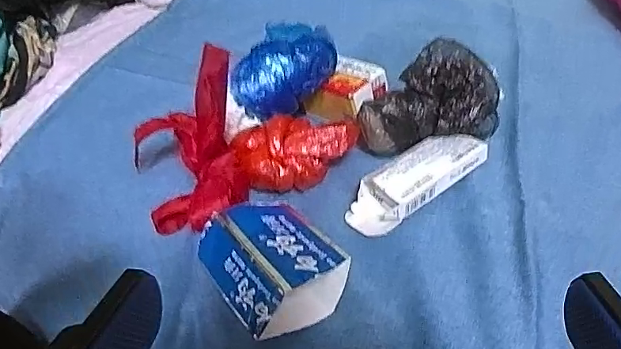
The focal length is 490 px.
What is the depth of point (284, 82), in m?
0.402
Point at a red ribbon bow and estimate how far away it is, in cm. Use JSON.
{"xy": [202, 158], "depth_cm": 34.2}
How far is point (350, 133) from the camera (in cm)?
37.5
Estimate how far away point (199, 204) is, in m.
0.329
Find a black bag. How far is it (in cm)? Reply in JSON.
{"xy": [439, 99], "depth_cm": 38.6}
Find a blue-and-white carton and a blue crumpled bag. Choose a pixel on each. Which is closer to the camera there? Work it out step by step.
Blue-and-white carton: at (273, 269), depth ~ 26.7 cm
Blue crumpled bag: at (285, 67), depth ~ 40.0 cm
Compare the depths: 26.7 < 40.0
Closer: blue-and-white carton
